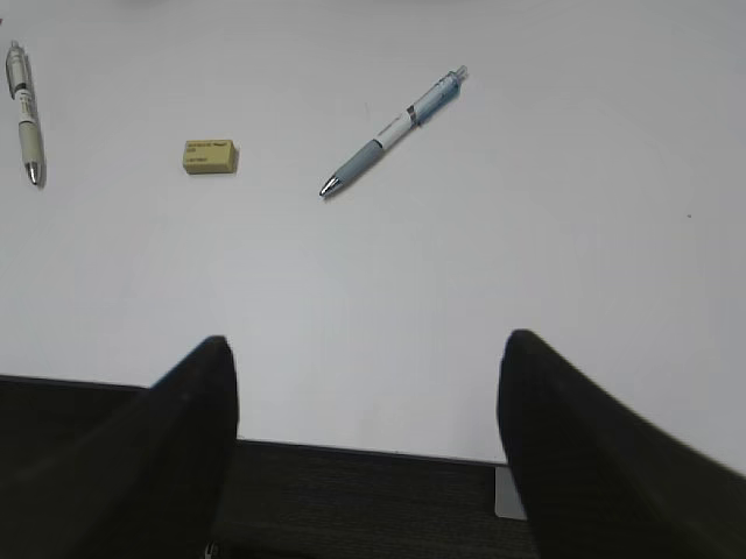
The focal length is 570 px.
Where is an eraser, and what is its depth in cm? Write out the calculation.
Pixel: (211, 157)
Endpoints: (183, 157), (238, 157)
Span in the image = 238 - 183 = 55 px
Real span ≈ 3.6 cm
Depth = focal length · real span / span in the image = 570 · 3.6 / 55 = 37.3 cm
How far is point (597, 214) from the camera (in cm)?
36.1
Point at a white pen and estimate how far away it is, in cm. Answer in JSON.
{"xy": [26, 117], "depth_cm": 41.3}
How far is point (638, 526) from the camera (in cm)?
6.5
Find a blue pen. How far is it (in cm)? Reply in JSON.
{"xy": [395, 131], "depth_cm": 38.9}
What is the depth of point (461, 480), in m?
1.005
